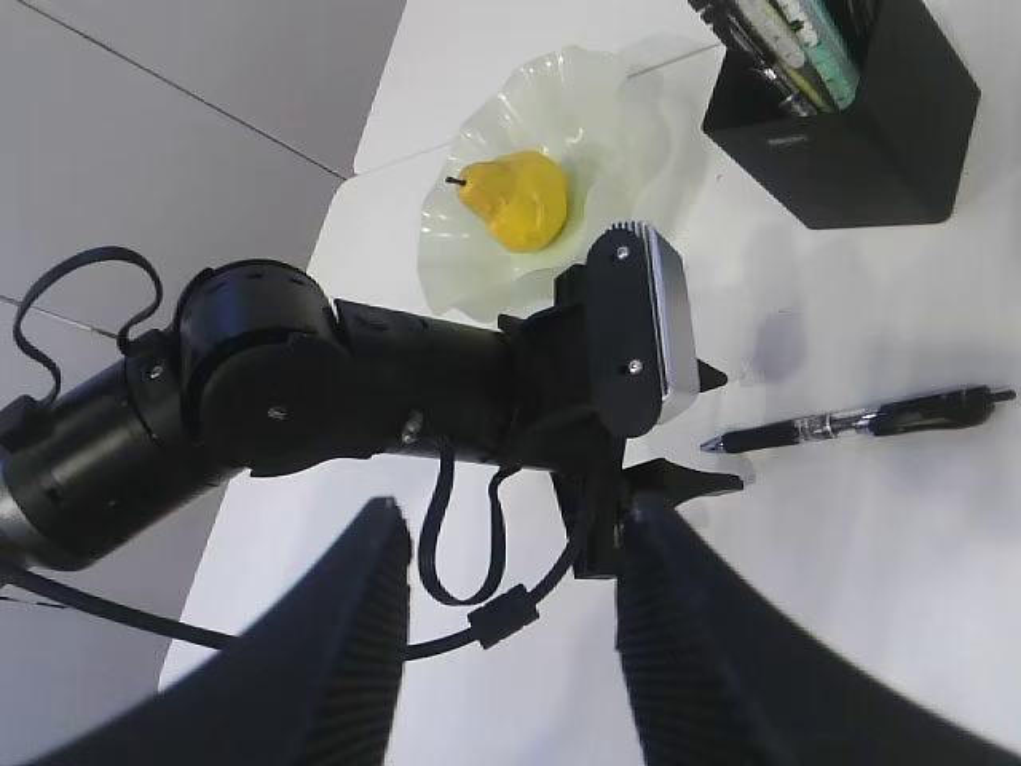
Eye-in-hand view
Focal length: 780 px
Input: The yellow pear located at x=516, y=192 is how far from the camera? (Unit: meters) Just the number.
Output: 0.55
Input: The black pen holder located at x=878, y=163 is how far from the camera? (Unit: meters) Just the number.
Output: 0.34
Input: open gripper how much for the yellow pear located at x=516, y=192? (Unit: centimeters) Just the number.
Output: 7
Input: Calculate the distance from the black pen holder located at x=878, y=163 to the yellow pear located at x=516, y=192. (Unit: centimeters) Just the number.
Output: 27
